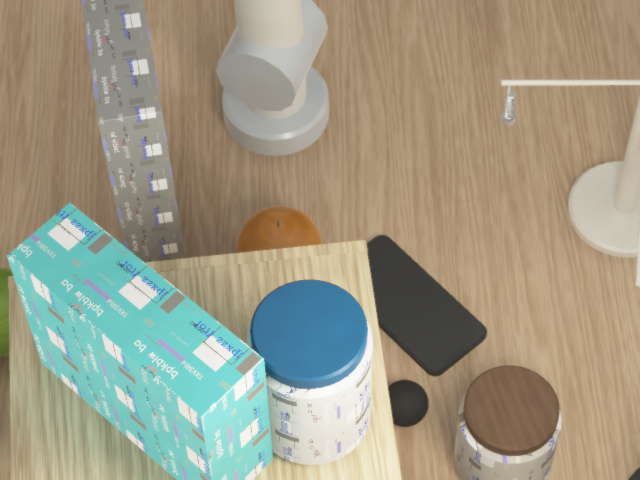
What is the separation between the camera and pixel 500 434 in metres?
1.370

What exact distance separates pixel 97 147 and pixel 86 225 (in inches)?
20.41

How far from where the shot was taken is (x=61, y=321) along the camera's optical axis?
1.161 metres

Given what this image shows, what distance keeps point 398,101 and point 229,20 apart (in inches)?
8.28

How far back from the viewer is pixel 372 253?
1584mm

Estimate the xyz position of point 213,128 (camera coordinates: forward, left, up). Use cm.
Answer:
(167.9, 10.9, 11.4)

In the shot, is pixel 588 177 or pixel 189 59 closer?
pixel 588 177

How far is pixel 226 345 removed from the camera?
3.626 feet

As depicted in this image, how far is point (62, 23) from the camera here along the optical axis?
175.8cm

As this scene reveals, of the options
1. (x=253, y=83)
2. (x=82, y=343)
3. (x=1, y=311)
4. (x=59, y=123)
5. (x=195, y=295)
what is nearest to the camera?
(x=82, y=343)

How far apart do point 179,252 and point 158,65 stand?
30.6 cm

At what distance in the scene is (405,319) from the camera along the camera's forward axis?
154.3cm

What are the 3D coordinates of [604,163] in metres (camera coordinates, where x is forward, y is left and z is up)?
(1.631, -0.284, 0.076)

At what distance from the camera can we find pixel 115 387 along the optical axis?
117.5 cm

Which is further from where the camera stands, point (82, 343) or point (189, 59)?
point (189, 59)

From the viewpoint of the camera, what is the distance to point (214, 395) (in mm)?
1085

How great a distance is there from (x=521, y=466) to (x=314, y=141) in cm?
44.0

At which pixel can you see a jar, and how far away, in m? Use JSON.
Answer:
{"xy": [507, 426], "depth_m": 1.374}
